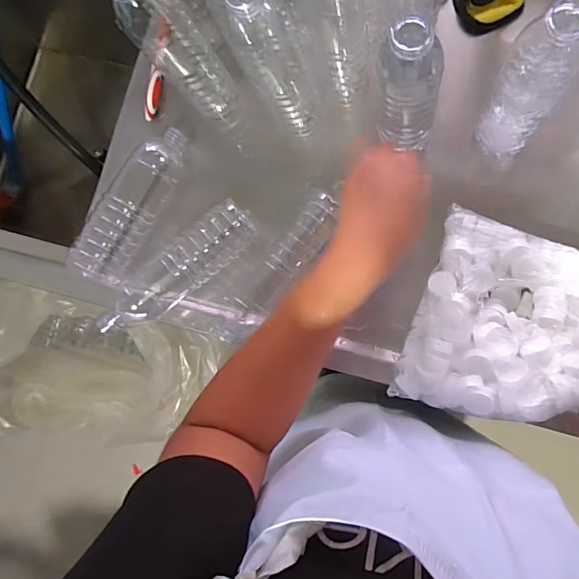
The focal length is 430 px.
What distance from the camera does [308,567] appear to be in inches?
8.40

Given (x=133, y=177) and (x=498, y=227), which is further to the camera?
(x=133, y=177)

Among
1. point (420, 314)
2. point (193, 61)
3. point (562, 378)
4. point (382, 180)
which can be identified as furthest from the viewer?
point (193, 61)

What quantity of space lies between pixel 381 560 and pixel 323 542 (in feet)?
0.102

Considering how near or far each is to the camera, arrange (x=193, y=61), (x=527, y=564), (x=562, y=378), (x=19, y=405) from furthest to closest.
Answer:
(x=19, y=405) → (x=193, y=61) → (x=562, y=378) → (x=527, y=564)

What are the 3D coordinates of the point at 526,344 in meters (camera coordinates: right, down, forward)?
(0.241, 0.054, 0.403)

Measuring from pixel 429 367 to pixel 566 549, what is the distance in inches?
7.87

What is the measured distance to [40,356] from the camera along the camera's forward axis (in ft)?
3.459

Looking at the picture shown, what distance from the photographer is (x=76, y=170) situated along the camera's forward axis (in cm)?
110.7

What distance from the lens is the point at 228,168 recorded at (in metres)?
0.588

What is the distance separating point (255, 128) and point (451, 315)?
0.355m

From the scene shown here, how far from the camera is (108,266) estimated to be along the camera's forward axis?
1.836ft

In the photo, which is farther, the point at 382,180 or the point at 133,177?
the point at 133,177

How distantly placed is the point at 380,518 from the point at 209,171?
48.0 centimetres

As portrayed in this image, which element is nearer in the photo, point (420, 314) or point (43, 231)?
point (420, 314)

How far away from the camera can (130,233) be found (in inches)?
22.34

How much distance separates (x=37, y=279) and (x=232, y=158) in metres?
0.460

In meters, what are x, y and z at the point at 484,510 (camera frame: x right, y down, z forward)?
(0.130, 0.145, 0.268)

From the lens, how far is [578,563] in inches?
9.27

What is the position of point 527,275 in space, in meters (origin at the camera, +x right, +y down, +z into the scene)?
(0.257, -0.016, 0.425)

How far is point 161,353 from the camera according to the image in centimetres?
79.5

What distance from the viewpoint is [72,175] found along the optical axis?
1.107 m

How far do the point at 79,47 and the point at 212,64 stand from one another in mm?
782
